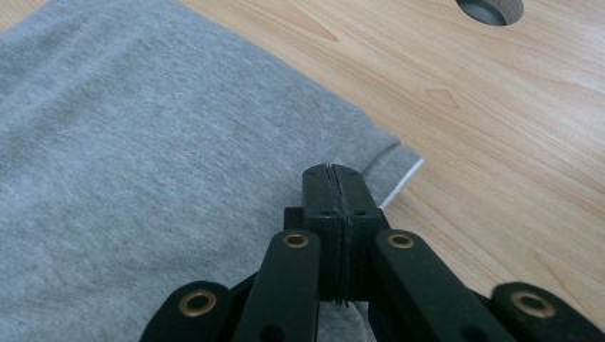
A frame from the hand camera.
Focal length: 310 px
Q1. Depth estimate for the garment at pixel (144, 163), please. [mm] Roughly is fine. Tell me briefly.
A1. The depth of the garment at pixel (144, 163) is 141 millimeters.

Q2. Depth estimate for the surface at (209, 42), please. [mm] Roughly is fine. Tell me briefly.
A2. The depth of the surface at (209, 42) is 175 millimeters.

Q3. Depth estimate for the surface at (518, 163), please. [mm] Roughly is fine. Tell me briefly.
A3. The depth of the surface at (518, 163) is 170 millimeters.

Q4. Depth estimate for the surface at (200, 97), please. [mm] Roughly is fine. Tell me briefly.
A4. The depth of the surface at (200, 97) is 163 millimeters.

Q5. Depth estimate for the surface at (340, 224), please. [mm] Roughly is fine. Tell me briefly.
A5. The depth of the surface at (340, 224) is 79 millimeters.

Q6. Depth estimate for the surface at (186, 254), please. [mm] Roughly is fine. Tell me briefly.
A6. The depth of the surface at (186, 254) is 116 millimeters.

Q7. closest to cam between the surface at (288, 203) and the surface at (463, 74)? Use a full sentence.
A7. The nearer to the camera, of the surface at (288, 203) and the surface at (463, 74), is the surface at (288, 203).

